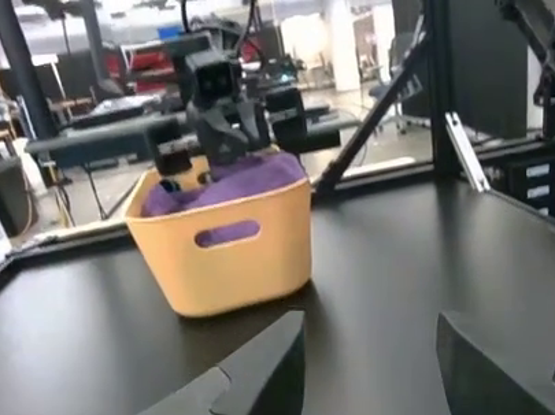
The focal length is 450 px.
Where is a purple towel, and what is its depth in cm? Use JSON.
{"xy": [256, 175], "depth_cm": 48.3}
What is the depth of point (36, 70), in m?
1.01
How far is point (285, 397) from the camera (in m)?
0.08
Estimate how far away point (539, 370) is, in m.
0.07
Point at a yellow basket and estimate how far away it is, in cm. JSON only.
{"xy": [221, 278], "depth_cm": 44.0}
